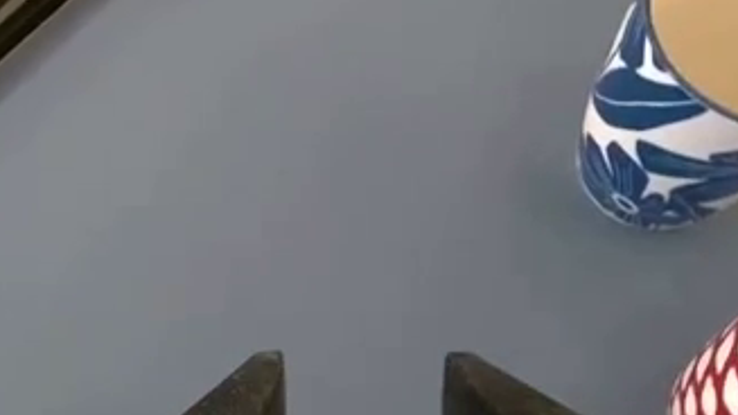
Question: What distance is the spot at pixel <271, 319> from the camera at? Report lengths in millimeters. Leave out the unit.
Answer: 309

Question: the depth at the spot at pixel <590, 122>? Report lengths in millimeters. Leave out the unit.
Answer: 304

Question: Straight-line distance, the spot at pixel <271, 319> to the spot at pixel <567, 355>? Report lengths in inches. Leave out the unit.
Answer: 4.9

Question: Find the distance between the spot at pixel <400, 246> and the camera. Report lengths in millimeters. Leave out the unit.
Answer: 323

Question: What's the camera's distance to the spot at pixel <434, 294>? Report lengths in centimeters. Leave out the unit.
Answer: 31.5

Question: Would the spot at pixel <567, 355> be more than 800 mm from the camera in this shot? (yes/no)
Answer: No

